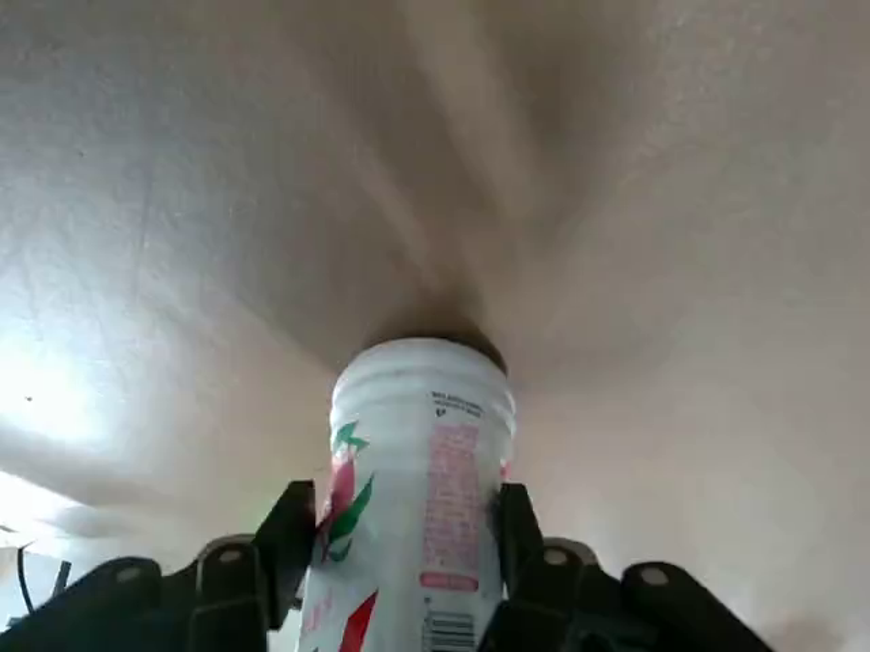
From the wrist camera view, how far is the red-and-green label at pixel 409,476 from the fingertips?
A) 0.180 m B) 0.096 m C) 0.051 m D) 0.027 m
D) 0.027 m
